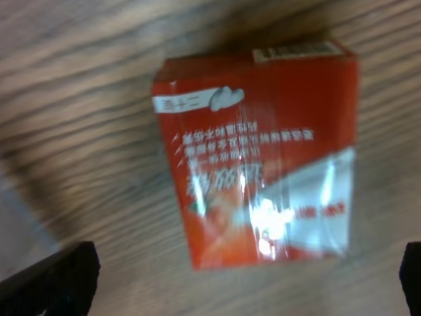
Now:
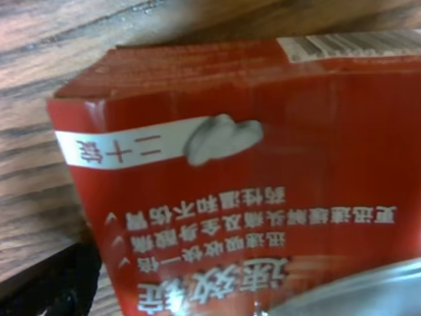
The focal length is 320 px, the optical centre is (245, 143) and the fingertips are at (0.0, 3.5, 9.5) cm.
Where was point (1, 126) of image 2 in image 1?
[101, 106]
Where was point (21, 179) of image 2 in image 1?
[111, 138]
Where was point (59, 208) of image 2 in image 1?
[130, 157]
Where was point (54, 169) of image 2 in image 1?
[129, 132]
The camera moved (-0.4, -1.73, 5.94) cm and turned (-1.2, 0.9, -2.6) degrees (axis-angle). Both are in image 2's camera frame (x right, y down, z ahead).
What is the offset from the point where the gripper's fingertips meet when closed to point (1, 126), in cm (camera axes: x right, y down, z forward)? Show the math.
Same point in image 1: (101, 106)
Lens distortion: small
Without the rotation = (101, 106) rotated by (1.2, -0.9, 2.6) degrees = (96, 92)
Parallax in x = 96 - 1 = 95 px
Pixels from centre = 96 - 245 = -149 px
Depth = (focal length * move right - pixels from centre * move ahead) / parallax = (320 * (-0.4) - (-149) * 5.94) / 95 = (-128 - (-885.06)) / 95 = 757.06 / 95 = 8.0 cm
Right of the camera = (x - centre x) * depth / focal length = (1 - 245) * 8.0 / 320 = -6.1 cm
Down from the camera = (y - centre y) * depth / focal length = (126 - 143) * 8.0 / 320 = -0.4 cm
From the fingertips = (right, down, depth) - fingertips = (-6.1, -0.4, 8.0) - (0.0, 3.5, 9.5) = (-6.1, -3.9, -1.5) cm
Is that point where the fingertips would close? no
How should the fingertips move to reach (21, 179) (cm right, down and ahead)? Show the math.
Same point in image 1: (111, 138)
Lens distortion: small
Without the rotation = (111, 138) rotated by (1.2, -0.9, 2.6) degrees = (105, 125)
Parallax in x = 105 - 21 = 84 px
Pixels from centre = 105 - 245 = -140 px
Depth = (focal length * move right - pixels from centre * move ahead) / parallax = (320 * (-0.4) - (-140) * 5.94) / 84 = (-128 - (-831.6)) / 84 = 703.6 / 84 = 8.4 cm
Right of the camera = (x - centre x) * depth / focal length = (21 - 245) * 8.4 / 320 = -5.9 cm
Down from the camera = (y - centre y) * depth / focal length = (179 - 143) * 8.4 / 320 = 0.9 cm
From the fingertips = (right, down, depth) - fingertips = (-5.9, 0.9, 8.4) - (0.0, 3.5, 9.5) = (-5.9, -2.6, -1.1) cm
Is that point where the fingertips would close? no
